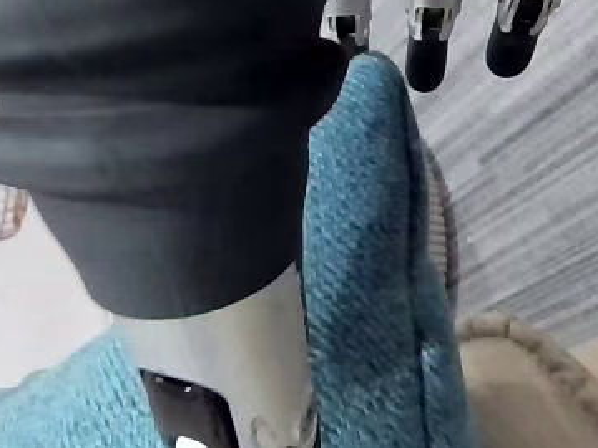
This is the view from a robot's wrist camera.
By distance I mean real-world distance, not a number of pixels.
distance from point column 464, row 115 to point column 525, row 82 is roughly 95 millimeters
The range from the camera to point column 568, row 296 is 558 millimeters.
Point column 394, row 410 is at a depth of 104 millimeters.
